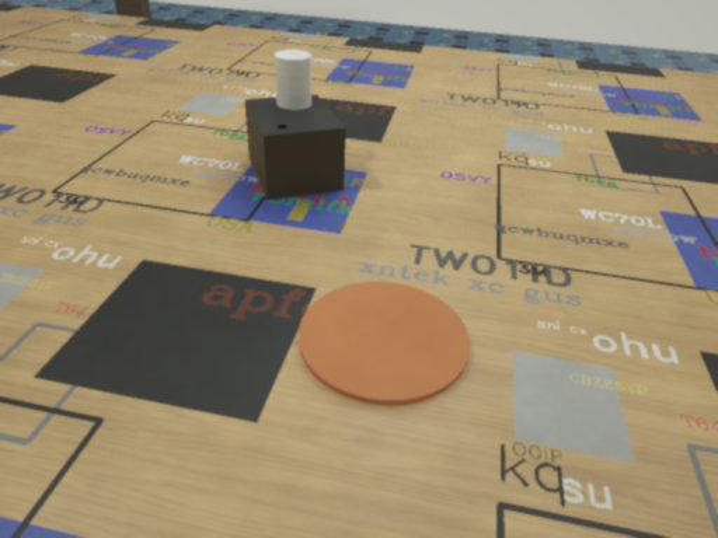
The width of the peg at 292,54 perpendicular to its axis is 1 inch.
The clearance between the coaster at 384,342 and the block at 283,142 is 5 inches.
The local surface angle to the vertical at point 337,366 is 90°.
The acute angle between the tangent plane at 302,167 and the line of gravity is 0°.
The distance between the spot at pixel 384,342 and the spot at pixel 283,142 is 7 inches.
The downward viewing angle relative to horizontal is 36°.
